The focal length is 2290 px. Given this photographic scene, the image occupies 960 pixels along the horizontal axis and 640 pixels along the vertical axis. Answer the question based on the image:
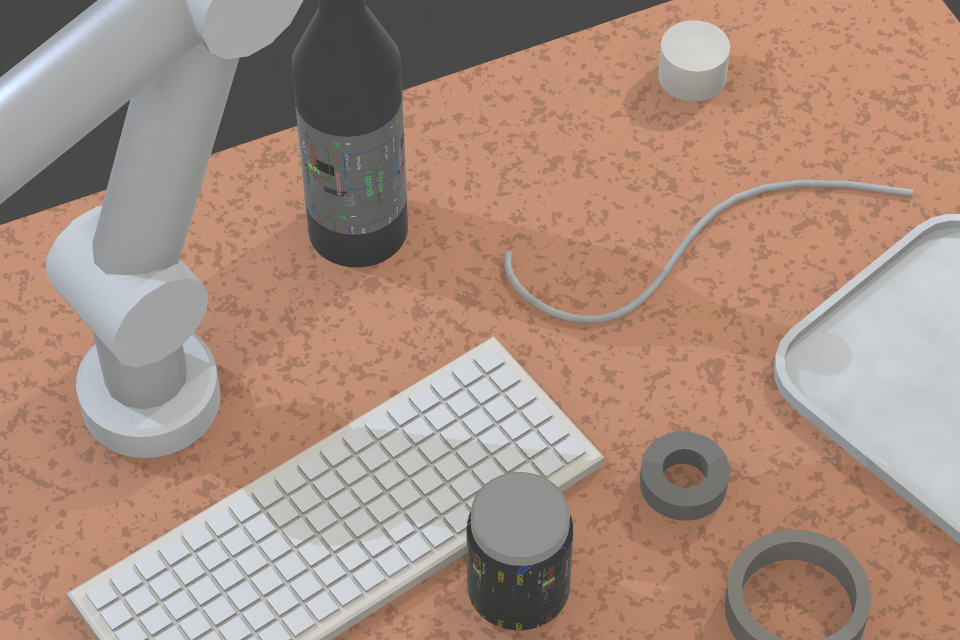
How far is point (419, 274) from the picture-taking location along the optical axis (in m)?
1.714

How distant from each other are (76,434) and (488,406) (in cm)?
29.4

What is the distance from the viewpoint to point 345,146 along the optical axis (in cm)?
160.5

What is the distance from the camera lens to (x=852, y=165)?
177.6 cm

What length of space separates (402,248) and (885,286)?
36.2 centimetres

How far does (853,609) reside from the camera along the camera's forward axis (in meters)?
1.535

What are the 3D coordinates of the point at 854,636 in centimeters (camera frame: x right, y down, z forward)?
(24.6, 20.8, 150.7)

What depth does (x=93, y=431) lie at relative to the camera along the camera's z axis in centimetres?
161.6

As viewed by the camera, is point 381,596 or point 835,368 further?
point 835,368

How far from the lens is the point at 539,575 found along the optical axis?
1476 mm

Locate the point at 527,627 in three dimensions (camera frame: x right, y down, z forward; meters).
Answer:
(0.032, 0.205, 1.528)

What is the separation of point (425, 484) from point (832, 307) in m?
0.336

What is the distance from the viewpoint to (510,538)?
1.464 meters

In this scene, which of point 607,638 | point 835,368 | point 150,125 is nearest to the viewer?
point 150,125

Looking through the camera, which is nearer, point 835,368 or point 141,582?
point 141,582

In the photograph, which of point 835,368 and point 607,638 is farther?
point 835,368

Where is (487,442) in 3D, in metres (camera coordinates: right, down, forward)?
(0.005, 0.086, 1.606)

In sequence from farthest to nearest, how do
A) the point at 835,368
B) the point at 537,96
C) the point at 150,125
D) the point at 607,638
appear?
1. the point at 537,96
2. the point at 835,368
3. the point at 607,638
4. the point at 150,125

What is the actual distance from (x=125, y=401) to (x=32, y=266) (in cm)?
17.9

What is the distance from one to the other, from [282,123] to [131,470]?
3.959ft

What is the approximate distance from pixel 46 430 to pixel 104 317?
0.569 feet

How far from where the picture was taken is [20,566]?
1.567 metres

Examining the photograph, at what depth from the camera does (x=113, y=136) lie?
2758mm
